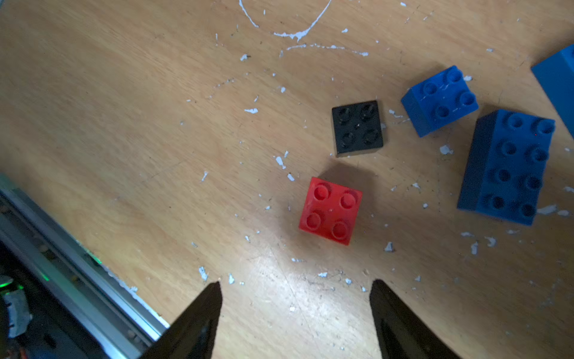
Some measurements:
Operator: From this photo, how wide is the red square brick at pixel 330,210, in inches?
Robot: About 1.2 in across.
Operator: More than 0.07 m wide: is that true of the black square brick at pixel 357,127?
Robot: no
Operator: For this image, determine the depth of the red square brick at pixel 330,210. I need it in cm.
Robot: The depth is 12.0 cm.
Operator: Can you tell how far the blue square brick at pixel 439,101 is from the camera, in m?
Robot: Maybe 0.134 m.
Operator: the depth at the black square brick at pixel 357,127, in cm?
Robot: Somewhere near 13.8 cm.
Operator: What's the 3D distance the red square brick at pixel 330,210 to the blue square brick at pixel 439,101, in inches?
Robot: About 4.0 in.
